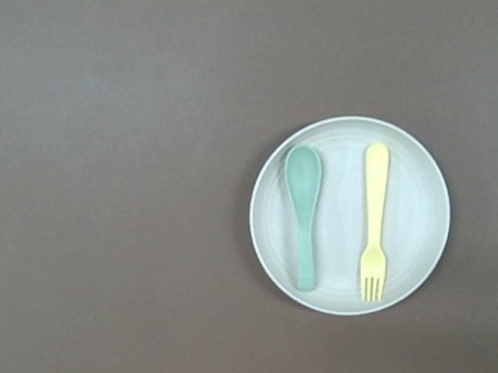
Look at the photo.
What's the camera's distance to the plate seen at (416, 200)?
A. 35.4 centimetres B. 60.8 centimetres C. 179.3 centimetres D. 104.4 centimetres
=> B
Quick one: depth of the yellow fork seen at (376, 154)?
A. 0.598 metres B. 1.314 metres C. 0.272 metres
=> A
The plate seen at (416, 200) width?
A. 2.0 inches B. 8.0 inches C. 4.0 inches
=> B
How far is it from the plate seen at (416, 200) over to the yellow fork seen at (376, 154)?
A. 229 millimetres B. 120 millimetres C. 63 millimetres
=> C
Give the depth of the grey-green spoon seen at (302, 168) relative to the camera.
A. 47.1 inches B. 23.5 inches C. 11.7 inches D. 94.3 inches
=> B
